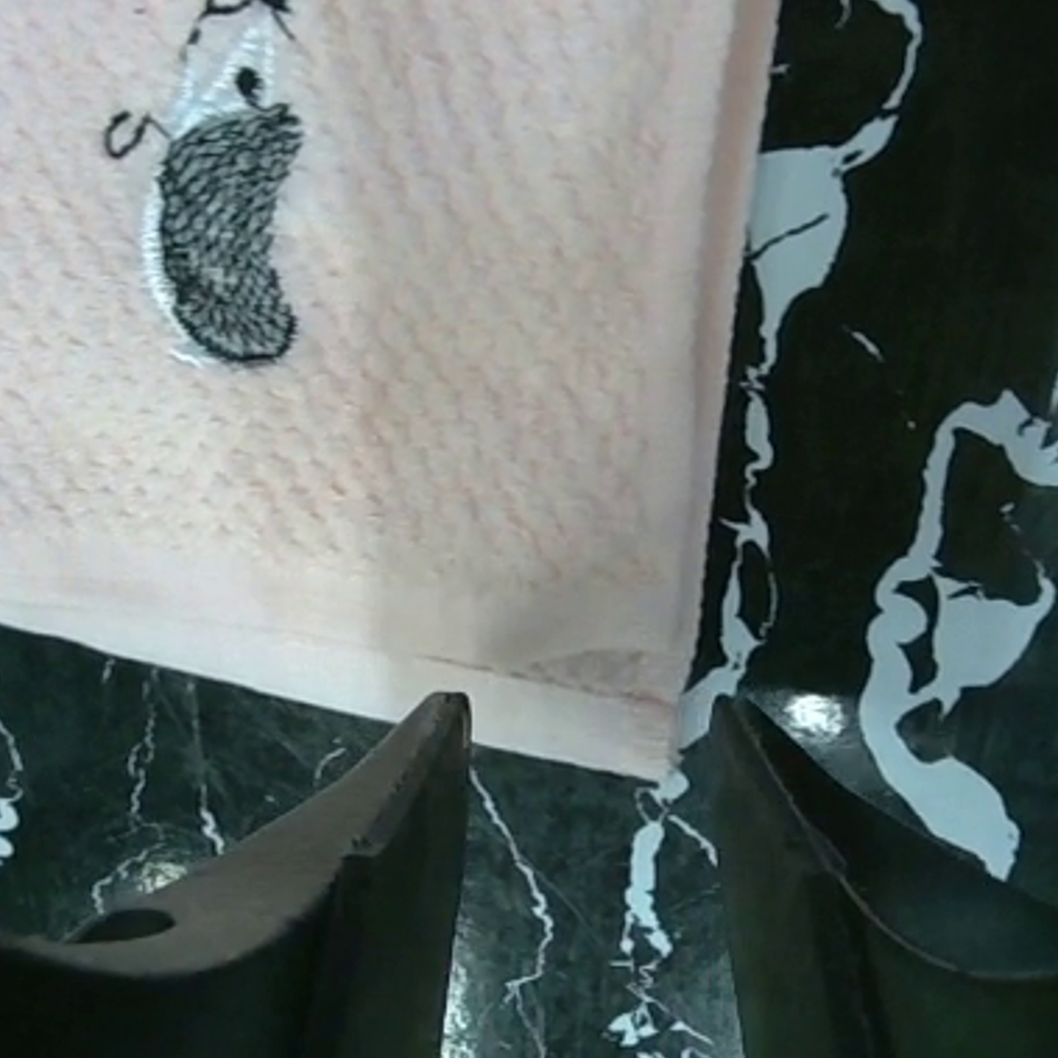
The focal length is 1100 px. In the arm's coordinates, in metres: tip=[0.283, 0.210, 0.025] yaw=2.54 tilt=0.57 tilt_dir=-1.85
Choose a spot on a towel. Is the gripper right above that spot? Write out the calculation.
Towel: pixel (213, 288)
Going straight down, the gripper lands at: (606, 684)
Gap right in the image ≈ -0.051 m
Gap up in the image ≈ 0.057 m
Image right, in the arm's axes = (cos(yaw), sin(yaw)) = (cos(2.54), sin(2.54)) = (-0.824, 0.566)
Image up, in the arm's axes = (-sin(yaw), cos(yaw)) = (-0.566, -0.824)
Move = gap right · image right + gap up · image up = -0.051 · (-0.824, 0.566) + 0.057 · (-0.566, -0.824) = (0.010, -0.076) m
Target = tip + move = (0.283, 0.210) + (0.010, -0.076) = (0.293, 0.134) m
Distance to move = √(0.010² + (-0.076)²) = 0.077 m
Lined up (within 0.02 m)? 0.077 ≥ 0.02, so no
